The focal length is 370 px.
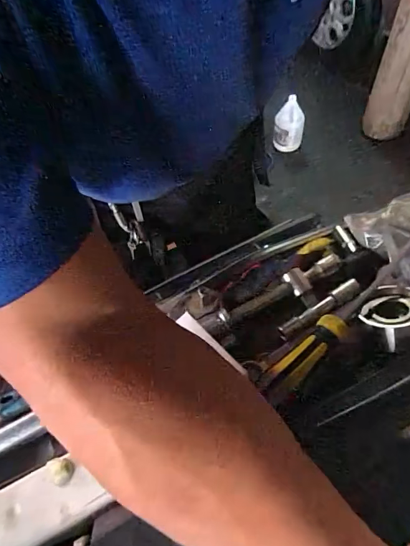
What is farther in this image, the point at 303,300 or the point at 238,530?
the point at 303,300

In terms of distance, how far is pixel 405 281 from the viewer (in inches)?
14.16

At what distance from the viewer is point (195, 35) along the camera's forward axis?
36.3cm

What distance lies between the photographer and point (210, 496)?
18.3 centimetres

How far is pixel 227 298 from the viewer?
0.40 metres

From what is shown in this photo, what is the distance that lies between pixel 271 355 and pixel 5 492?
255 mm

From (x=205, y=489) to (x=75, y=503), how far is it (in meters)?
0.17

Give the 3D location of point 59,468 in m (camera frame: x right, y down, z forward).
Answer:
(-0.121, 0.163, 0.304)

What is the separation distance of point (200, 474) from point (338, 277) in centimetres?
25.7

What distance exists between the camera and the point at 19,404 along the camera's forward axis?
1.136 ft

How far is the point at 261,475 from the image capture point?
191mm

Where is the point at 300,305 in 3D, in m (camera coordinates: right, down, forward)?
(0.095, 0.033, 0.372)

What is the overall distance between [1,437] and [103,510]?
120 millimetres

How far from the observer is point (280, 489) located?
0.19 meters

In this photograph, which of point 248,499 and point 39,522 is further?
point 39,522

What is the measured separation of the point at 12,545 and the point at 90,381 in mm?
202

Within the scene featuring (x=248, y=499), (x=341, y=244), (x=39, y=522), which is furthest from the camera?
(x=341, y=244)

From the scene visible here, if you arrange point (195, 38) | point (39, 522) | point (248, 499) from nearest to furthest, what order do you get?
point (248, 499), point (39, 522), point (195, 38)

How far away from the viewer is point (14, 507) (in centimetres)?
29.3

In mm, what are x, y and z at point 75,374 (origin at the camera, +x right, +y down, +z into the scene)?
(-63, 49, 179)

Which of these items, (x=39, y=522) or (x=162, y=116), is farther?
(x=162, y=116)

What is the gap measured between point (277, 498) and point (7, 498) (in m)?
0.24

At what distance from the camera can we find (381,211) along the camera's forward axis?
38.5cm
